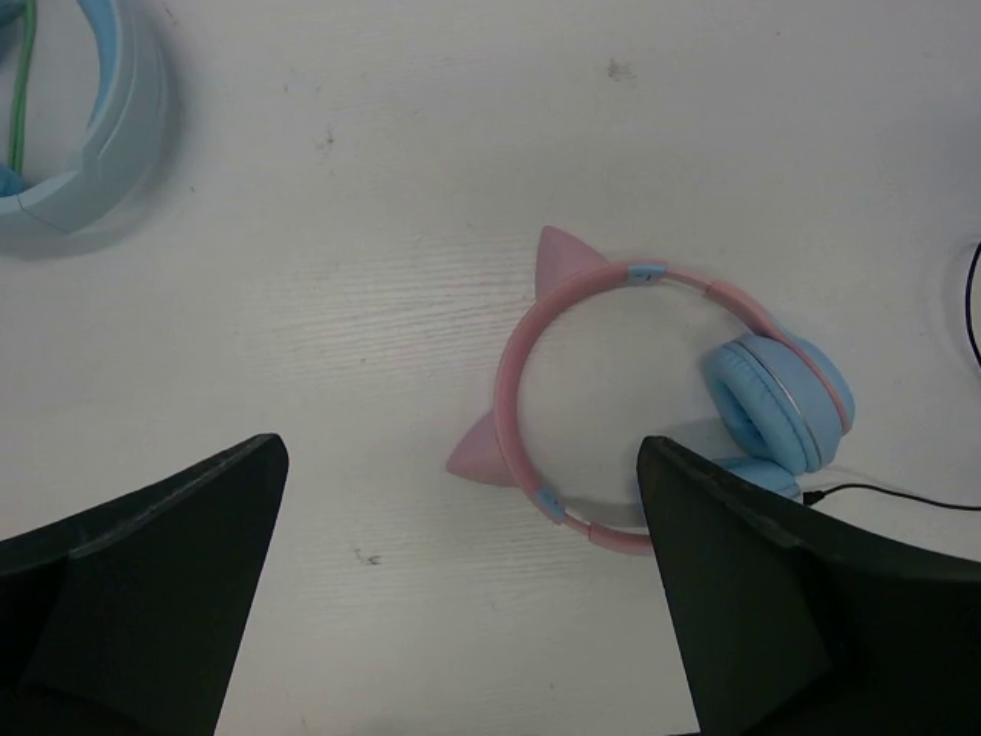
The gripper tips — how far from the pink ear at (475, 460)?
=> It measures 0.245 m.
The pink headband at (574, 272) sideways from the fingers: how far?
=> 0.063 m to the right, more or less.
Tell me how much farther the gripper must advance to line up with the pink headband at (574, 272).
=> Looks like 0.219 m.
